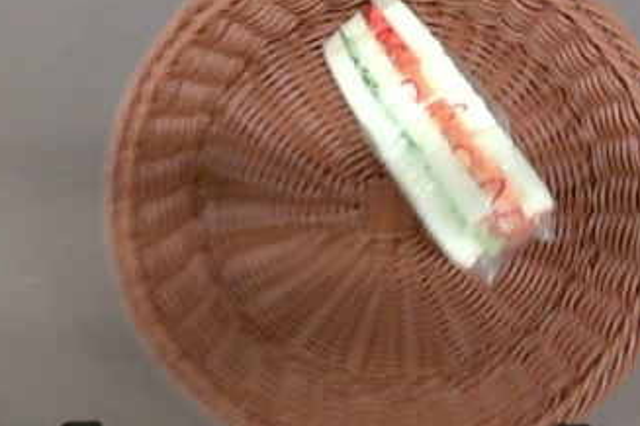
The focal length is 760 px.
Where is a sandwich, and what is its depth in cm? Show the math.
Location: (435, 133)
Edge pixels: (388, 167), (484, 100)
Size in the image = √((484 - 388)² + (167 - 100)²) = 117 px
Actual size ≈ 5.2 cm
Depth = focal length · actual size / size in the image = 760 · 5.2 / 117 = 33.8 cm
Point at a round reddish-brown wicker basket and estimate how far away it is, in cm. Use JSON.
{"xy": [210, 280], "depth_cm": 43.2}
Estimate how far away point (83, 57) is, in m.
0.423
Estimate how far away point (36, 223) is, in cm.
44.3
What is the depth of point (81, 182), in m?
0.438
